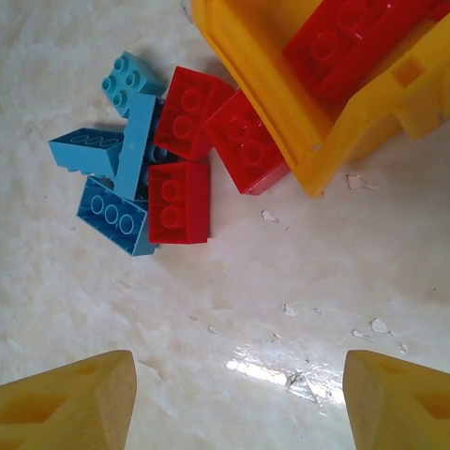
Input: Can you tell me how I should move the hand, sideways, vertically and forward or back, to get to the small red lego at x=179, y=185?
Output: 3.4 cm to the left, then 0.1 cm up, then 14.0 cm forward
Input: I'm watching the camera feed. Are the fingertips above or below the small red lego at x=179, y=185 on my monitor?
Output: Below
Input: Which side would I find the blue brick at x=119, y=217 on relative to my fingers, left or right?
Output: Left
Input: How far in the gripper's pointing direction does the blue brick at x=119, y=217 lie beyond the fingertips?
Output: ~15.5 cm
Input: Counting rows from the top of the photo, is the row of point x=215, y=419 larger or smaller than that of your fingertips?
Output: Larger
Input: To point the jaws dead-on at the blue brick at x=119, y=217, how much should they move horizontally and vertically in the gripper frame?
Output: 7.8 cm to the left, then 2.7 cm down
